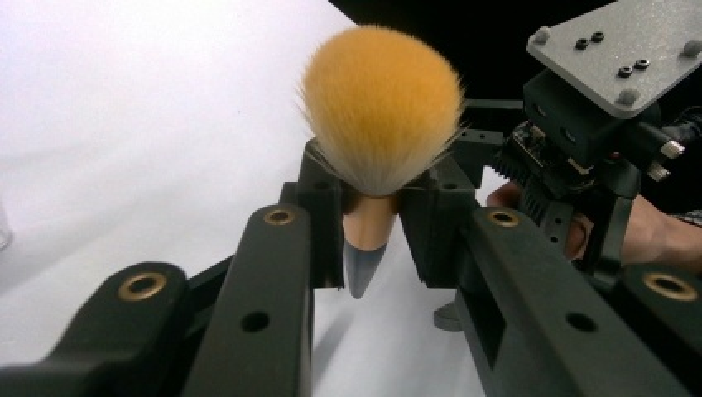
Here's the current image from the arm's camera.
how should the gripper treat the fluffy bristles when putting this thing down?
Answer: avoid squashing them
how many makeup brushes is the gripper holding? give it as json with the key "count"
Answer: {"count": 1}
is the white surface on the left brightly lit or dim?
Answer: brightly lit
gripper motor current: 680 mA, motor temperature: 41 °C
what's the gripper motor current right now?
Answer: 680 mA
Compute the depth of the makeup brush at pixel (379, 133) in camera coordinates. I need it in centimetres. Round it. Leave out the unit.
Answer: 8
